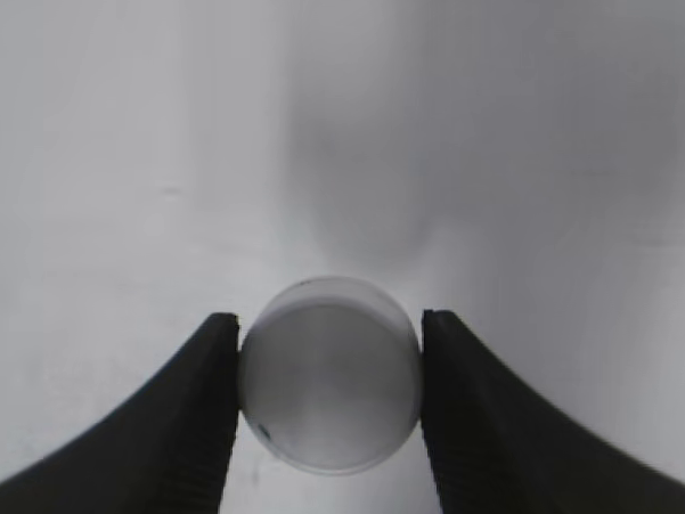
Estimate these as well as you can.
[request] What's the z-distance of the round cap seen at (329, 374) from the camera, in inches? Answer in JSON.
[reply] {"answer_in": 4.4}
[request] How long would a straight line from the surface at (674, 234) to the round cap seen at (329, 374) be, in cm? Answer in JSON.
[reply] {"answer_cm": 10.3}
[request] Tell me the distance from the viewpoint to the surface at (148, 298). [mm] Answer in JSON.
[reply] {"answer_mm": 178}
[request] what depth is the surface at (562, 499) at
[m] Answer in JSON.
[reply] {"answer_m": 0.061}
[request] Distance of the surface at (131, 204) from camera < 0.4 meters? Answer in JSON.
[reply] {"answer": true}
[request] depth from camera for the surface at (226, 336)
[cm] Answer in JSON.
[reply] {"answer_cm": 10.5}
